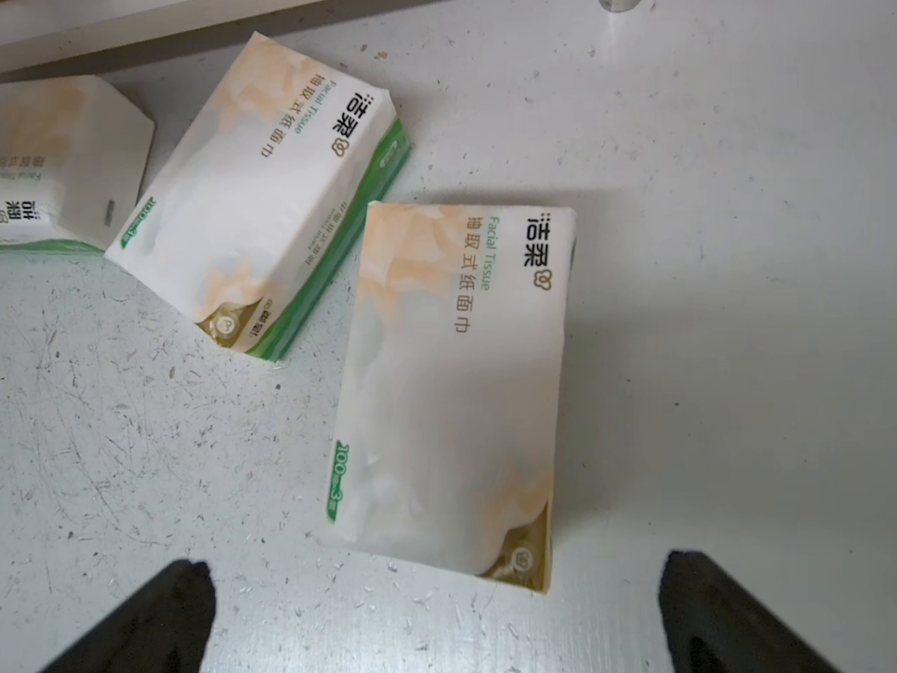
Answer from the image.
Looking at the image, is the white tissue box @ 17,169 situated on the gripper's left or right?
left
What's the approach distance from the fingertips to the white tissue box @ 17,169 (centimetres)? Digits only.
21
gap between jaw tips and the white tissue pack @ 441,467 (centimetres)? Digits only.
8
